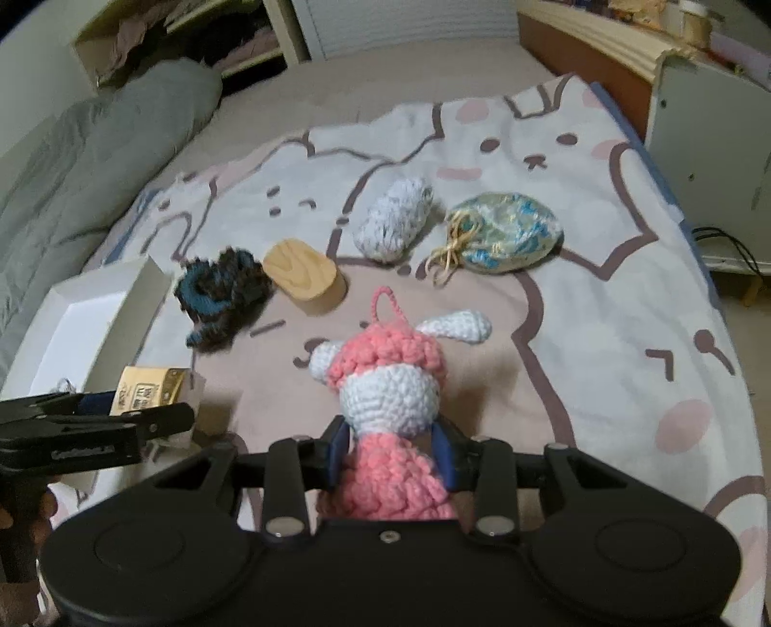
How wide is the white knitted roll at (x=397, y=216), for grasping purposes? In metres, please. 0.043 m.
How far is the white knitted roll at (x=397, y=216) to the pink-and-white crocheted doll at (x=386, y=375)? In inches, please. 6.9 in.
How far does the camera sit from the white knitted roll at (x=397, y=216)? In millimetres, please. 266 mm.
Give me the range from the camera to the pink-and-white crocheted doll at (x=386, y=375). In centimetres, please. 12.6 cm.
